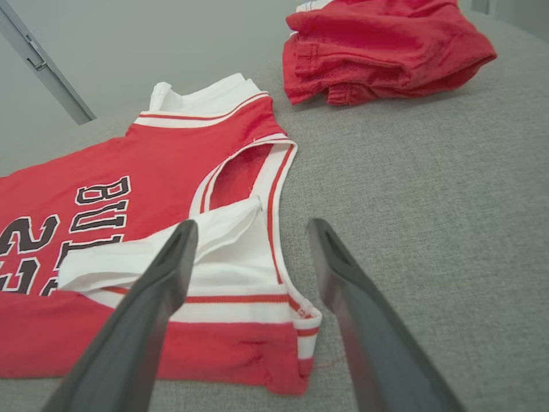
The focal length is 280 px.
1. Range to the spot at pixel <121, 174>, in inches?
9.8 inches
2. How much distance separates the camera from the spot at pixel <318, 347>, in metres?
0.137 metres
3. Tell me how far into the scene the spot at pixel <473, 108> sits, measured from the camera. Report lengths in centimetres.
20.5 centimetres
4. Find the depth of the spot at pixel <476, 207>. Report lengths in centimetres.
16.0 centimetres
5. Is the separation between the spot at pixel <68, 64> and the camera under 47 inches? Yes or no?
yes
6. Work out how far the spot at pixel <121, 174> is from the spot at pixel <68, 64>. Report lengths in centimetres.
61.6 centimetres
